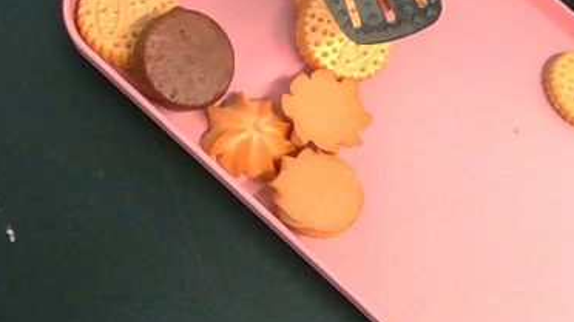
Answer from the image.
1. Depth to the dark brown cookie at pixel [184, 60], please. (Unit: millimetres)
288 millimetres
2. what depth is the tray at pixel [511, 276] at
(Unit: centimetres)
31.2 centimetres
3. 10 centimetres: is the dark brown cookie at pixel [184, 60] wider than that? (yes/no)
no
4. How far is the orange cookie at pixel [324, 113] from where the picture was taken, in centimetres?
30.6 centimetres
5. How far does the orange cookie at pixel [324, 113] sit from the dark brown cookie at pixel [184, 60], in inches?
2.6 inches
